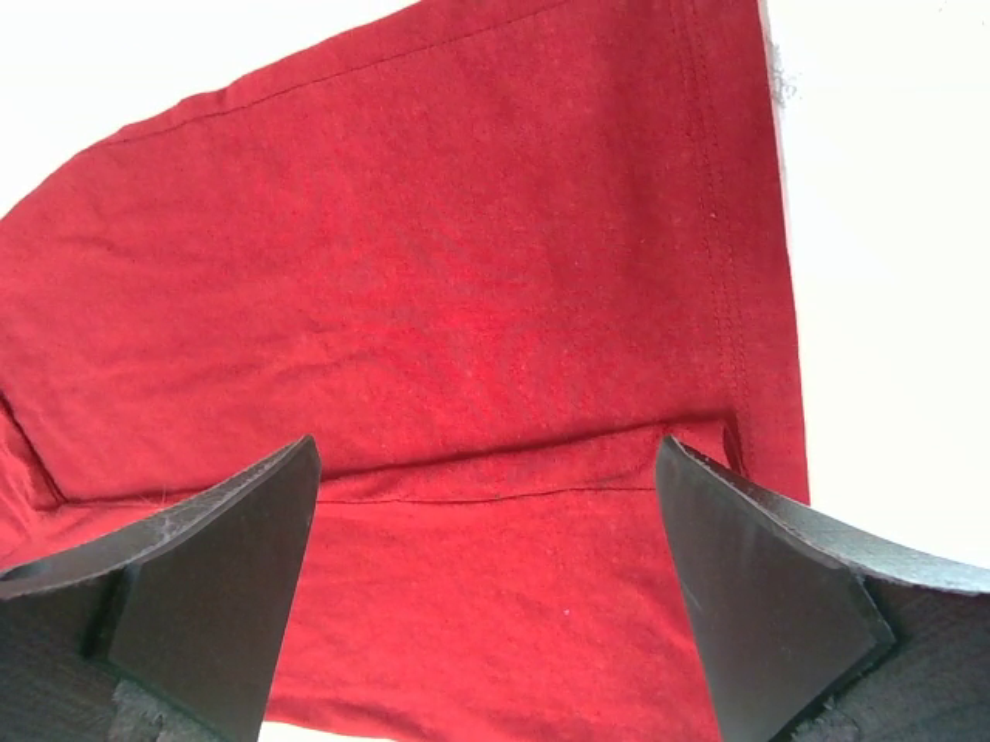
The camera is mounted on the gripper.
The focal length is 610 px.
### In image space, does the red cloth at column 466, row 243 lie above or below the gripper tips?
above

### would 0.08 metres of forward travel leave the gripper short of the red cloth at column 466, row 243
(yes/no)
yes

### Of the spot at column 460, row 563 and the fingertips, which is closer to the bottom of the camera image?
the spot at column 460, row 563

